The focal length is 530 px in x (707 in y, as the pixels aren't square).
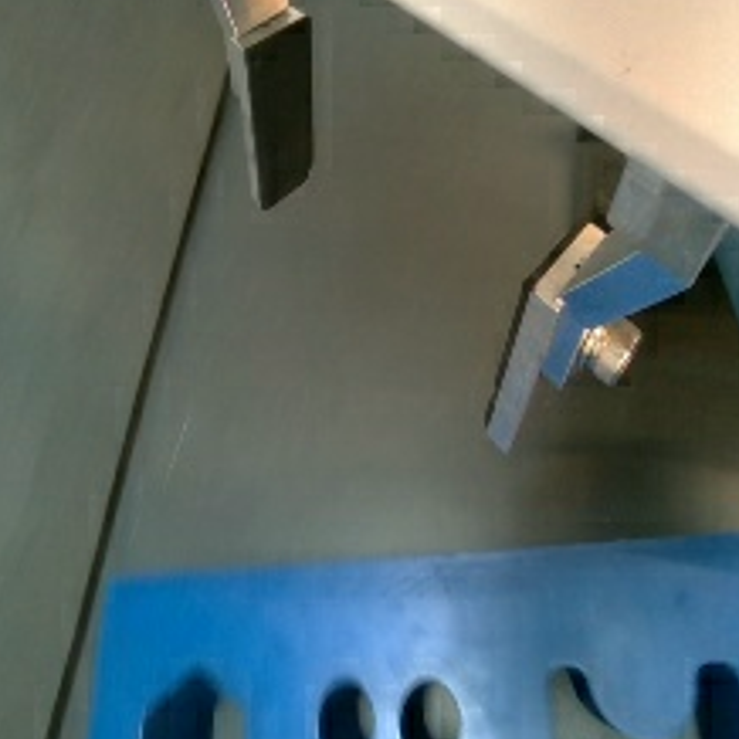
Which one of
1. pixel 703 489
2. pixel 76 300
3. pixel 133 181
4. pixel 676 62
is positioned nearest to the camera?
pixel 676 62

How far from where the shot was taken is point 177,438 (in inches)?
10.50

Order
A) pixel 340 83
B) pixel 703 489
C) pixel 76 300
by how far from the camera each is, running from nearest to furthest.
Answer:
1. pixel 703 489
2. pixel 76 300
3. pixel 340 83

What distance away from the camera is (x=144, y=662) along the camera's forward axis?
0.185m

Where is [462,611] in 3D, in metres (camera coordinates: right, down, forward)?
(0.029, 0.057, 0.165)

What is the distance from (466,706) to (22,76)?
0.292 meters

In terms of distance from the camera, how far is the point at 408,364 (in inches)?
9.80

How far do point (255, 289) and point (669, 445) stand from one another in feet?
0.655

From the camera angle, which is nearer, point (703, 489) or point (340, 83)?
point (703, 489)

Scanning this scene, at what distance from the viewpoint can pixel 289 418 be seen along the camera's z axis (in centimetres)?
25.5

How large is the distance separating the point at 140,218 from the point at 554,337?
24.5cm

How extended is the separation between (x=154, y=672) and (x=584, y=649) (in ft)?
0.472

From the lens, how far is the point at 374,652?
16.8 centimetres

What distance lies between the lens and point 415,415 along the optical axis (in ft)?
0.790

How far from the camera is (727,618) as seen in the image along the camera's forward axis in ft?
0.489

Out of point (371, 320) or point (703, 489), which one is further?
point (371, 320)

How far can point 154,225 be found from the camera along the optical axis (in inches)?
11.30

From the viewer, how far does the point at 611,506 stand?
0.691 feet

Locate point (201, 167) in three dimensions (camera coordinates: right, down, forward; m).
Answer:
(-0.101, -0.091, 0.316)

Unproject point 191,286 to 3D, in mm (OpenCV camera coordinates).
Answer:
(-99, -35, 293)

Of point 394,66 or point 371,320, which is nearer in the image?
point 371,320

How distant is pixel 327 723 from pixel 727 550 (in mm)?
127

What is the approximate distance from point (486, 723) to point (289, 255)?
0.194 metres
